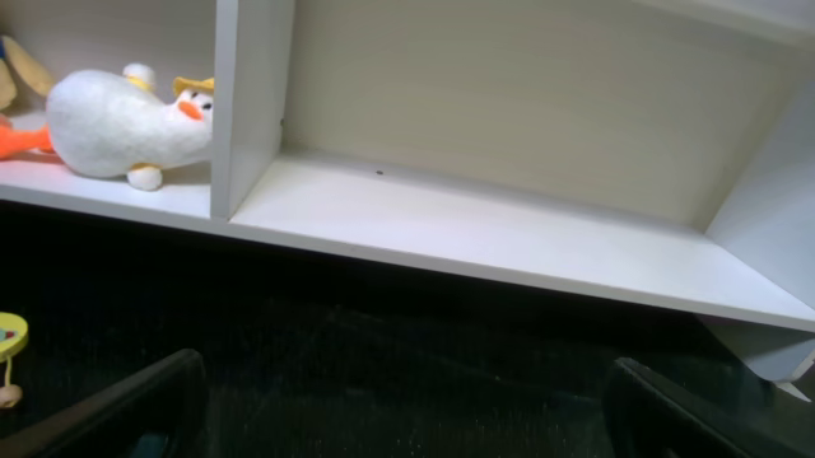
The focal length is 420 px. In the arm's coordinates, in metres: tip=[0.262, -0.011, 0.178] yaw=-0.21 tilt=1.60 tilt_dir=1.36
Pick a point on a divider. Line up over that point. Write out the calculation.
Divider: at (247, 103)
Going straight down, the gripper lands: below the picture
Error right in the picture ≈ -0.116 m
Error up in the picture ≈ 0.225 m
Picture right, in the arm's axes = (cos(yaw), sin(yaw)) = (cos(-0.21), sin(-0.21)) = (0.978, -0.208)
Picture up, in the arm's axes = (-sin(yaw), cos(yaw)) = (0.208, 0.978)
Move = error right * picture right + error up * picture up = -0.116 * (0.978, -0.208) + 0.225 * (0.208, 0.978) = (-0.067, 0.244) m
New position = tip + move = (0.262, -0.011) + (-0.067, 0.244) = (0.195, 0.233) m
Length of the move = sqrt((-0.067)^2 + 0.244^2) = 0.253 m
Lined up to begin with (within 0.02 m)? 0.253 >= 0.02, so no
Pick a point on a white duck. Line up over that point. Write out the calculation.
White duck: at (121, 125)
Going straight down, the gripper lands: below the picture
Error right in the picture ≈ -0.194 m
Error up in the picture ≈ 0.206 m
Picture right, in the arm's axes = (cos(yaw), sin(yaw)) = (cos(-0.21), sin(-0.21)) = (0.978, -0.208)
Picture up, in the arm's axes = (-sin(yaw), cos(yaw)) = (0.208, 0.978)
Move = error right * picture right + error up * picture up = -0.194 * (0.978, -0.208) + 0.206 * (0.208, 0.978) = (-0.147, 0.242) m
New position = tip + move = (0.262, -0.011) + (-0.147, 0.242) = (0.115, 0.231) m
Length of the move = sqrt((-0.147)^2 + 0.242^2) = 0.283 m
Lined up to begin with (within 0.02 m)? 0.283 >= 0.02, so no
